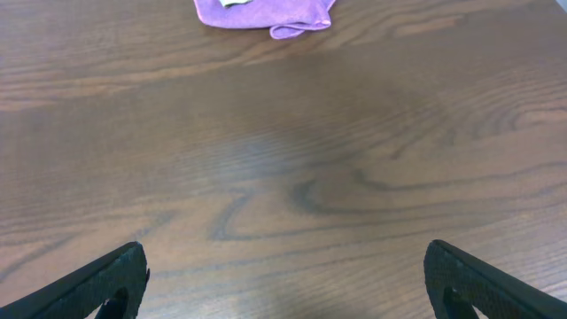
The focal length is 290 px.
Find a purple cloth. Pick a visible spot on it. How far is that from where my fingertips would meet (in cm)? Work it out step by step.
Where the fingertips would meet: pixel (280, 263), depth ≈ 9.5 cm
Purple cloth: pixel (290, 17), depth ≈ 38.0 cm
Ahead = object depth - fingertip depth = 38.0 - 9.5 = 28.5 cm
Right of the fingertips ≈ 1.2 cm
Down from the fingertips ≈ -22.2 cm
Straight-line distance = sqrt(ahead^2 + right^2 + down^2) = sqrt(28.5^2 + 1.2^2 + (-22.2)^2) = 36.1 cm
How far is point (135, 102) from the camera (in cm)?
37.0
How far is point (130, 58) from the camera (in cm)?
39.7
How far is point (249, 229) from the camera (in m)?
0.311
